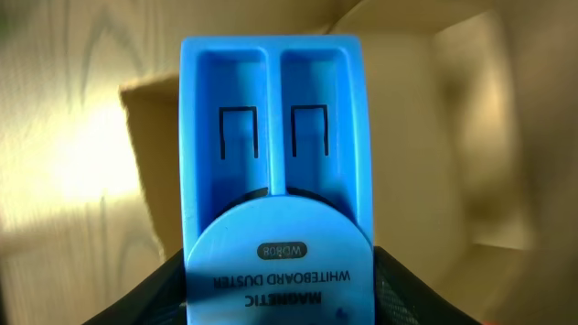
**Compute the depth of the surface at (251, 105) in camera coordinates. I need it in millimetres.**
89mm

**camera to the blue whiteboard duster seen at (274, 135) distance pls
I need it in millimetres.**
80mm

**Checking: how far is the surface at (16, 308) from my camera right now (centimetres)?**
31.6cm

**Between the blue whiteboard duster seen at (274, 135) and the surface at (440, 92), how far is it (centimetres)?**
24.8cm

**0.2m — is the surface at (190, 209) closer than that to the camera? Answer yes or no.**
yes

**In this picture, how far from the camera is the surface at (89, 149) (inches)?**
11.5in

